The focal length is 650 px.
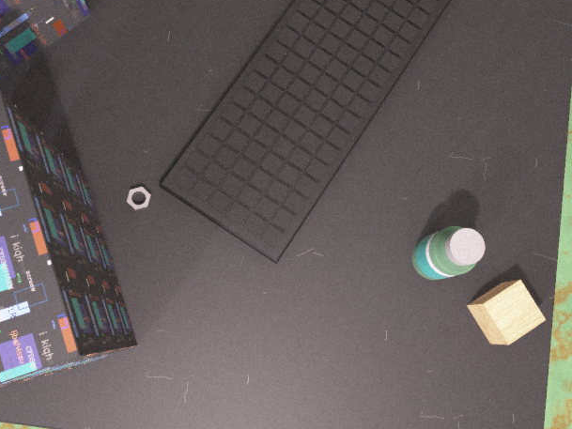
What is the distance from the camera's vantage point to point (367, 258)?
61.5cm

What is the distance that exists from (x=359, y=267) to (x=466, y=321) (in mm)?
115

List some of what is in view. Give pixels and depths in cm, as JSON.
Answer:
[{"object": "box", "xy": [9, 244], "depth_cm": 37.2}, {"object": "nut", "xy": [136, 191], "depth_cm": 59.9}, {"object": "bottle", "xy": [448, 252], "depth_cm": 53.3}, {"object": "block", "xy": [506, 313], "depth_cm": 57.4}]

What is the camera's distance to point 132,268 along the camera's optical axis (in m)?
0.596

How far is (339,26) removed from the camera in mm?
635

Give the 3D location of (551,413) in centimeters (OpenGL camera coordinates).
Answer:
(51.0, -38.2, -122.1)

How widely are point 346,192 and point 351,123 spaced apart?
67mm

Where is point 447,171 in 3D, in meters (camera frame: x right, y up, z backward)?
(0.160, 0.043, -0.636)

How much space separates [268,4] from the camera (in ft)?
2.136

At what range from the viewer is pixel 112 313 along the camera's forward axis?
510mm

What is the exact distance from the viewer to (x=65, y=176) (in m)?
0.503

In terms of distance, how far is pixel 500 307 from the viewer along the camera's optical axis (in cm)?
57.4

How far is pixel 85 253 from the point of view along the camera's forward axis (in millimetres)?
482
